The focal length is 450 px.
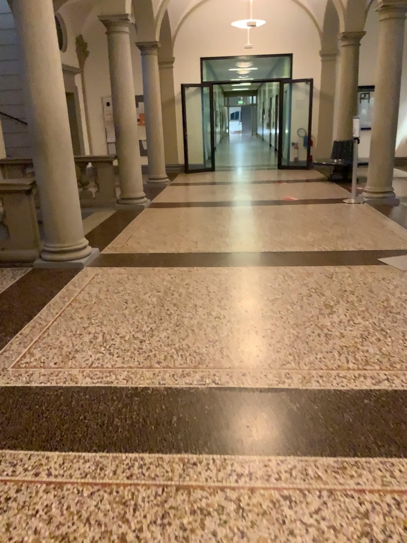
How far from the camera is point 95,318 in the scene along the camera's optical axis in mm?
3453

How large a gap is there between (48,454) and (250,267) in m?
2.86

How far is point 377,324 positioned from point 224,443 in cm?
165

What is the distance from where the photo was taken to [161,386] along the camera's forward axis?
2.57 meters

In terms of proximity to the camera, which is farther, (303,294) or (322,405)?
(303,294)

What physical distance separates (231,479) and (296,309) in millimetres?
1825

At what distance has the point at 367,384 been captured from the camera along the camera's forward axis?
2.51 m

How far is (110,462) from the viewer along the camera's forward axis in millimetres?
1987

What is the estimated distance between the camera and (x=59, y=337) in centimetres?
317

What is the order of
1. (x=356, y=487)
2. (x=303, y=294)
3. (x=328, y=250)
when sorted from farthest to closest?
(x=328, y=250)
(x=303, y=294)
(x=356, y=487)

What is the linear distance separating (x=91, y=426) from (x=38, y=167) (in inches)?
122

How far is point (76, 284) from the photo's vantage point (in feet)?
13.7

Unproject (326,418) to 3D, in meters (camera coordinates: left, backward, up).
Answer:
(-0.62, -2.25, -0.76)

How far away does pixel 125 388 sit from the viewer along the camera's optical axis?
8.38 ft

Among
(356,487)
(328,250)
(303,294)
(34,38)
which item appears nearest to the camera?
(356,487)

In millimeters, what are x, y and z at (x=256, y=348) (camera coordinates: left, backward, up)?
(-352, -2949, -537)

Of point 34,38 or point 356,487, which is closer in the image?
point 356,487

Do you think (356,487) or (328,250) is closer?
(356,487)

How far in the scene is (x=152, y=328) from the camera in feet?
10.7

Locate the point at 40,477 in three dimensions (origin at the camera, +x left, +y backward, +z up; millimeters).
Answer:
(690, -1921, -899)

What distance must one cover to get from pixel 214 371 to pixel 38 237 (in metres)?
2.89

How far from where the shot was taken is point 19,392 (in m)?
2.54

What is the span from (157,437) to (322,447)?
764 mm
